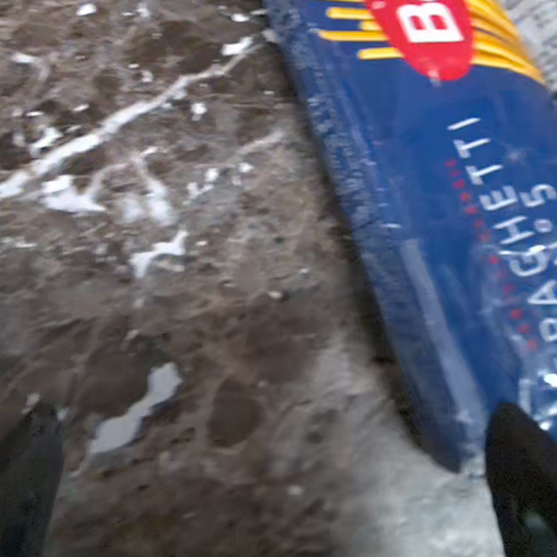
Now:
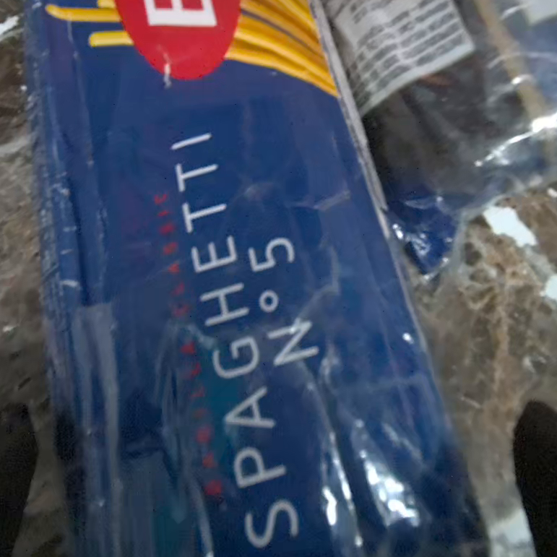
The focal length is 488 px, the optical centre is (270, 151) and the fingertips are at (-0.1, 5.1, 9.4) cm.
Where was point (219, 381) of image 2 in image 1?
[519, 279]
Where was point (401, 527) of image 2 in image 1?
out of view
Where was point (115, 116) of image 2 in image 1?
[398, 109]
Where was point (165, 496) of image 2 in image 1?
[494, 354]
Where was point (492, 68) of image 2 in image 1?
out of view
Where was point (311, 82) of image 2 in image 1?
[530, 76]
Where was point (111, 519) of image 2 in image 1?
[459, 372]
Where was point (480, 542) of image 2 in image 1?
out of view
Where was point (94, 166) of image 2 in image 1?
[383, 145]
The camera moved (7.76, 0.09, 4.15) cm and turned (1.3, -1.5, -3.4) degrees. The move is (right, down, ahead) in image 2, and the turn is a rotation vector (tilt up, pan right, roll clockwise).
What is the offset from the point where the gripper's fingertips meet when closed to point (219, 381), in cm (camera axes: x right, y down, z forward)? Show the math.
In image 1: (519, 279)
Lens distortion: small
Corrected for the turn = (519, 279) rotated by (-1.3, 1.5, 3.4) degrees = (528, 308)
Disparity in x = 528 - 219 = 309 px
Pixels from centre = 528 - 270 = 258 px
Depth = (focal length * move right - pixels from centre * move ahead) / disparity = (488 * 7.76 - 258 * 4.15) / 309 = (3786.88 - 1070.7) / 309 = 2716.18 / 309 = 8.8 cm
Right of the camera ~ -0.9 cm
Down from the camera ~ 3.9 cm
From the fingertips = (right, down, depth) - fingertips = (-0.9, 3.9, 8.8) - (-0.1, 5.1, 9.4) = (-0.8, -1.2, -0.6) cm
If I closed now, would that point be between the fingertips? maybe
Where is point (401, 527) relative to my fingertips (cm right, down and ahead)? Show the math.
In image 1: out of view, so can't triangulate
Depth ~ 8.0 cm
Right of the camera ~ 2.2 cm
Down from the camera ~ 5.8 cm
From the fingertips = (right, down, depth) - fingertips = (2.2, 5.8, 8.0) - (-0.1, 5.1, 9.4) = (2.3, 0.7, -1.4) cm
If I closed now, would that point be between the fingertips? maybe
